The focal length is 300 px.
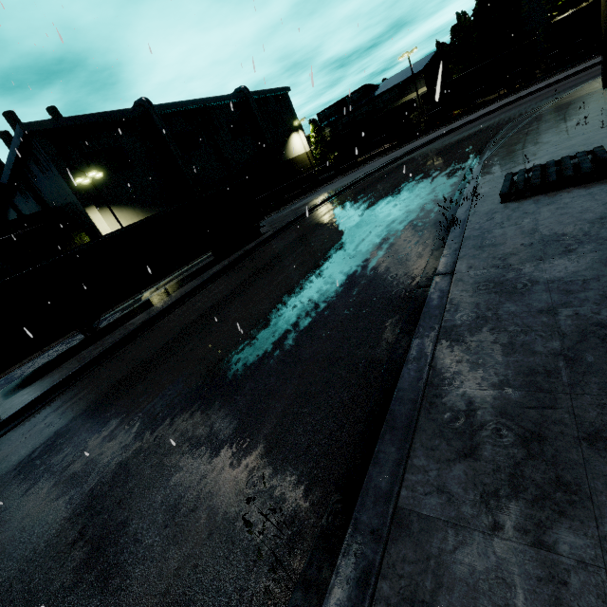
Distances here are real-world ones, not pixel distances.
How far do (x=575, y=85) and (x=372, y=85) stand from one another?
40.1 metres

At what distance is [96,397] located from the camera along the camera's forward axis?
8195 mm

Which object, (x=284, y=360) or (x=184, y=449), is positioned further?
(x=284, y=360)

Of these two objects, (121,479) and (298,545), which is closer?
(298,545)

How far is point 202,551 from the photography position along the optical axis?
318 centimetres

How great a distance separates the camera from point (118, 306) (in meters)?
19.9

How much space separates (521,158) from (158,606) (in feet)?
44.4

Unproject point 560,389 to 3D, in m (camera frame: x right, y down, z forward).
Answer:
(2.37, 0.79, 2.80)

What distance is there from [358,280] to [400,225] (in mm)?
3752

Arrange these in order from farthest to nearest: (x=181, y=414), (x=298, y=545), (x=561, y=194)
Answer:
(x=561, y=194) → (x=181, y=414) → (x=298, y=545)

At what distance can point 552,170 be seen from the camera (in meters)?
7.20

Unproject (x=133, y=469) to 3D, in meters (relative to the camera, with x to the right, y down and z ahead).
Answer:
(-2.73, 2.65, 4.87)

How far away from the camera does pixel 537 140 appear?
1120 cm

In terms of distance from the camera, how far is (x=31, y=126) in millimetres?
26562

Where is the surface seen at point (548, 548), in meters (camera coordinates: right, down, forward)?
(1.57, 1.57, 1.94)

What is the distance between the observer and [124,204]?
3272cm

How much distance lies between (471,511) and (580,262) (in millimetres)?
3898

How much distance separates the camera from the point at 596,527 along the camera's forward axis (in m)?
1.93

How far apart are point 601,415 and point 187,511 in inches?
171

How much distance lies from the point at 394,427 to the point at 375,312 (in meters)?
3.02

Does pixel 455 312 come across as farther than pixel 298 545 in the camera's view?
Yes

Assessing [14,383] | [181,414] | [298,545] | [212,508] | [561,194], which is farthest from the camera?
[14,383]

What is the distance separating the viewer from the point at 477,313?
166 inches
